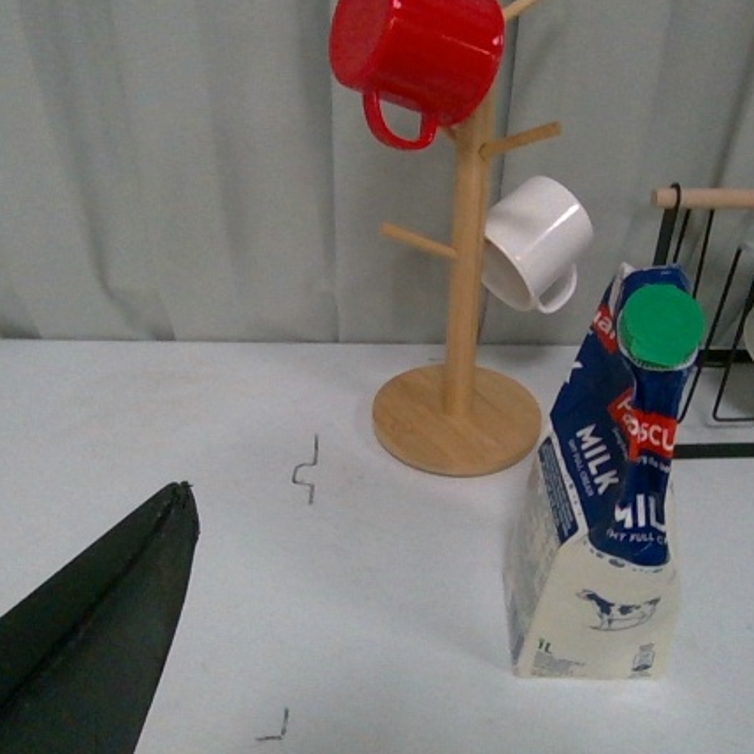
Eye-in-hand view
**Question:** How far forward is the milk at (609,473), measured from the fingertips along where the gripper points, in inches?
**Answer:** about 5.7 inches

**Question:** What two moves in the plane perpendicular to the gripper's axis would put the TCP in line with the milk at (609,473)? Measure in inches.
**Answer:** right by 2.9 inches and down by 4.7 inches

